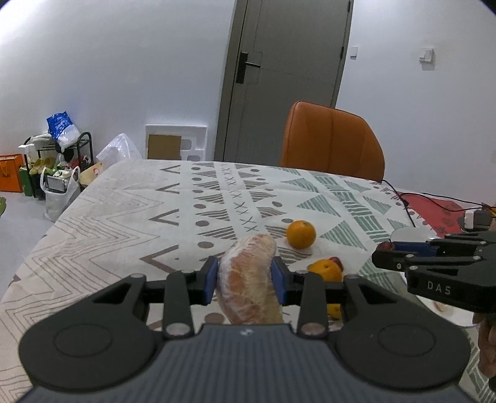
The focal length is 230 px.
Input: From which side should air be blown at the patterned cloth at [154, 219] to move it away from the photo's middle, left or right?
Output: right
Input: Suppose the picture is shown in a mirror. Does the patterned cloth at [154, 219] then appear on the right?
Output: yes
